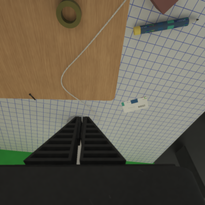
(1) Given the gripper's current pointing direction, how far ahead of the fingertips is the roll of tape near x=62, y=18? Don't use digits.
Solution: Two hundred seventy-nine millimetres
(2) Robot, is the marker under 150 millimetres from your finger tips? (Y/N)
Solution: N
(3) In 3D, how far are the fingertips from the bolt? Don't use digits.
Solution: Four hundred eleven millimetres
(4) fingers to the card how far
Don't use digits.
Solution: Four hundred twenty-three millimetres
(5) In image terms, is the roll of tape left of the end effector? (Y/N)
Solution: Y
